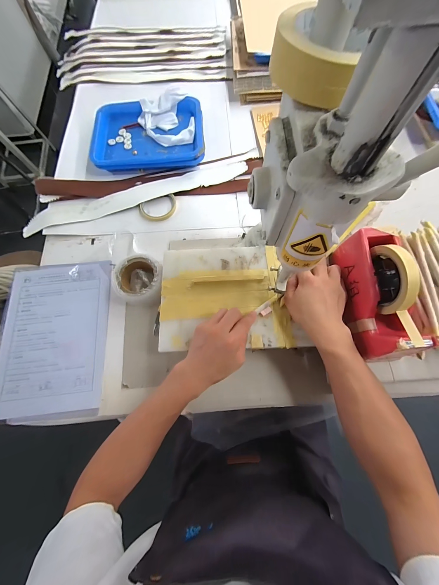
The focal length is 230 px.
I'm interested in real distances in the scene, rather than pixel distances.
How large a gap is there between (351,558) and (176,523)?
0.662 feet

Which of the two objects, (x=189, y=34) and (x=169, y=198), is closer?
(x=169, y=198)

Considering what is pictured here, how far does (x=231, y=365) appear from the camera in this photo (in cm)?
34.2

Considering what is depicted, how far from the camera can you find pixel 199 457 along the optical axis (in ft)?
1.768

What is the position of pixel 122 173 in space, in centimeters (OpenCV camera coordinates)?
(-25.0, -30.6, 59.4)

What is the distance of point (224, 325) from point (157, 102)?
2.097 feet

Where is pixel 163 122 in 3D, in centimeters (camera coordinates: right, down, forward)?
(-15.2, -45.9, 62.3)

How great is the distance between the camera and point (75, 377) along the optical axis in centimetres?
43.9

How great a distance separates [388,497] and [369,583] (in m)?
0.109

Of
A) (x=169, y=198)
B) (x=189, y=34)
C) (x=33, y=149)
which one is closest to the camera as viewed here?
(x=169, y=198)

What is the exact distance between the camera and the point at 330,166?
17.6 cm

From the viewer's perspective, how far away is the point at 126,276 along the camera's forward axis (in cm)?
47.6

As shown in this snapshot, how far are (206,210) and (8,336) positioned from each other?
1.630ft

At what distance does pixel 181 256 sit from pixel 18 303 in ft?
1.187

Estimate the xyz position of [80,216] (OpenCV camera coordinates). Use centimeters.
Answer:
(-33.3, -18.1, 55.2)

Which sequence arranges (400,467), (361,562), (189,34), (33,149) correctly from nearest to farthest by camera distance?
(361,562), (400,467), (189,34), (33,149)

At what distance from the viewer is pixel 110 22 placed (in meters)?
0.812

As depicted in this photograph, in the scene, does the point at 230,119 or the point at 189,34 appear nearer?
the point at 230,119

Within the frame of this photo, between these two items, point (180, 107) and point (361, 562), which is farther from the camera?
point (180, 107)

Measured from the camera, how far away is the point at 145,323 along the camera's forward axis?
0.470 m

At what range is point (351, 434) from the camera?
1.090ft

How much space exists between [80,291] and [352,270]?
53.4 cm

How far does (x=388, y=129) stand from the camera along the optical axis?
140 millimetres
